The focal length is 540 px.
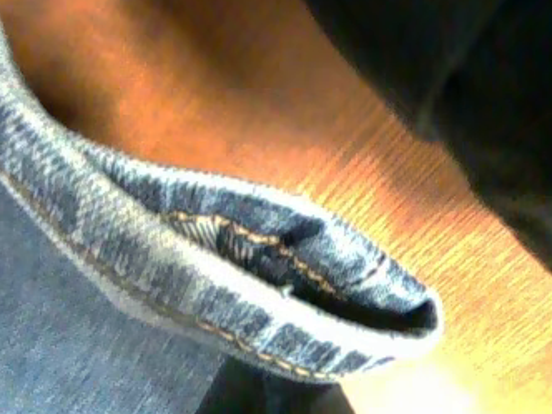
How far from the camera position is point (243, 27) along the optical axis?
0.122 metres

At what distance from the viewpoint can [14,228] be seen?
0.147 metres

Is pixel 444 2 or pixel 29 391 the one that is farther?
pixel 29 391

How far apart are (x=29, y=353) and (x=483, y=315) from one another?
147mm

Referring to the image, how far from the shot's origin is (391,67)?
0.086 metres

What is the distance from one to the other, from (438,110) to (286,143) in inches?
2.36

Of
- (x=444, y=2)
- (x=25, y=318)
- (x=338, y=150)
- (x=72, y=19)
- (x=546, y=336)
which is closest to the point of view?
(x=444, y=2)

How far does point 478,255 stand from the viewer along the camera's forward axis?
16.7 cm

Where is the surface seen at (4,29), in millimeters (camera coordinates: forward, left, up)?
(118, 61, 40)

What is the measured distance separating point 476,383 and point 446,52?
161mm

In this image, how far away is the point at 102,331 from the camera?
168 millimetres

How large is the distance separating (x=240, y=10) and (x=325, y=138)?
4.0cm

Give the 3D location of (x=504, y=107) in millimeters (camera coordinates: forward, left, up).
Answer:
(73, -31, 14)

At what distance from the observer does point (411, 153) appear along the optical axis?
145 millimetres

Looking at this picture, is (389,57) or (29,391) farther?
(29,391)

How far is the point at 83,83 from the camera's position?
0.416 ft

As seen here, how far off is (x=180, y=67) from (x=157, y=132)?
0.72 inches

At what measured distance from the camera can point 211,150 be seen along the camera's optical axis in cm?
14.0

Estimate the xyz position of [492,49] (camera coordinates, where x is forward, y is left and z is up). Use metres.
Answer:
(0.071, -0.029, 0.021)

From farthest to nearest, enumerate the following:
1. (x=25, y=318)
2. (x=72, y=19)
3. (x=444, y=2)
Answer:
(x=25, y=318) → (x=72, y=19) → (x=444, y=2)

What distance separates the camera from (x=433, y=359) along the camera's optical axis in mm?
193

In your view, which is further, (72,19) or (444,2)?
(72,19)
